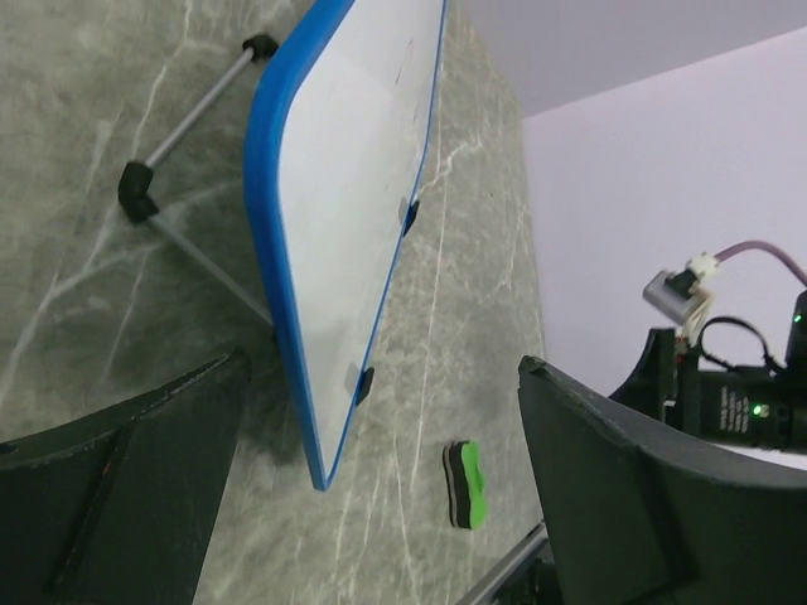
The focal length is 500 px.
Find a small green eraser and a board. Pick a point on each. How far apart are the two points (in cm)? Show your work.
Small green eraser: at (460, 454), depth ≈ 42.9 cm
Board: at (343, 101), depth ≈ 12.9 cm
Offset across the image ≈ 19.5 cm
Depth offset = 42.9 − 12.9 = 30.0 cm
Distance = √(offset across the image² + depth offset²) = √(19.5² + 30.0²) = 35.8 cm
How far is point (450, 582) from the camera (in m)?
0.413
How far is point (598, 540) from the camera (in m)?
0.089
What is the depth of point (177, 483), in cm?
10.4
